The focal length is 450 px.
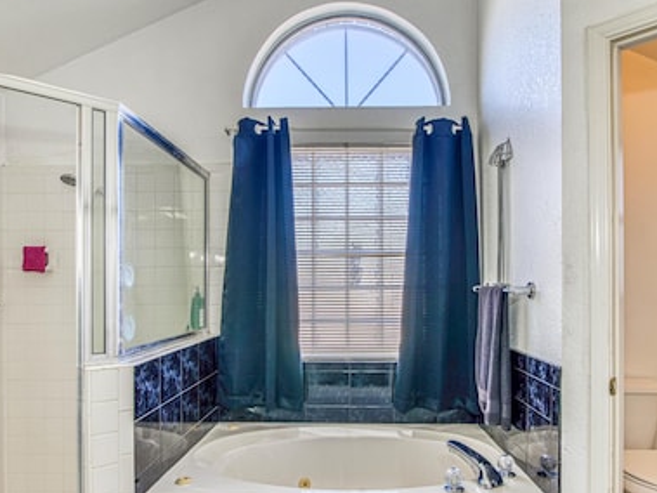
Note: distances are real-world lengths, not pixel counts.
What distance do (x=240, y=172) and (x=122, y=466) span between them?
1.46 m

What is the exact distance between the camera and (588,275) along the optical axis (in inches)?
54.5

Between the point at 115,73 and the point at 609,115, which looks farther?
the point at 115,73

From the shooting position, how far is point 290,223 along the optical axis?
92.6 inches

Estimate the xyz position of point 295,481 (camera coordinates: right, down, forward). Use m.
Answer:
(-0.16, 1.16, 2.11)

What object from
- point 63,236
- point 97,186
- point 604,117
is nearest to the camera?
point 604,117

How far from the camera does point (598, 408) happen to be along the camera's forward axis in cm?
132

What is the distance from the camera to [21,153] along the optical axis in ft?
7.48

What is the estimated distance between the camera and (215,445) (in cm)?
202

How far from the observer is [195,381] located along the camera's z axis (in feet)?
6.83

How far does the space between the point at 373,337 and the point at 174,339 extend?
105 cm

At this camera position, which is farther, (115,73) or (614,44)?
(115,73)

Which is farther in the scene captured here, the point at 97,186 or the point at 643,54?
the point at 643,54

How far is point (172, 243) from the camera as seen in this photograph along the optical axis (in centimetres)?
223

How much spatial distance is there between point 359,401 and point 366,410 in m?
0.06

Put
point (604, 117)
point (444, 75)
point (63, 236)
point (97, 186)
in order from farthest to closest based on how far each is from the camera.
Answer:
point (444, 75)
point (63, 236)
point (97, 186)
point (604, 117)

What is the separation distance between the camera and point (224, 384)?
7.50 feet

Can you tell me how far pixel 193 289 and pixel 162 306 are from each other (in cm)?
32

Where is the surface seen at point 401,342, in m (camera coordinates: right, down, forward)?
(0.38, 0.51, 2.27)

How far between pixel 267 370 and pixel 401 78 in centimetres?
182

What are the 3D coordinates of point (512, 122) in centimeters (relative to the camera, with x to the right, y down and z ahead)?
(80, -53, 197)

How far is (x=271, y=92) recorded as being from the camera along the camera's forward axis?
2709mm

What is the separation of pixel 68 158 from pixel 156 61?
1.04 meters
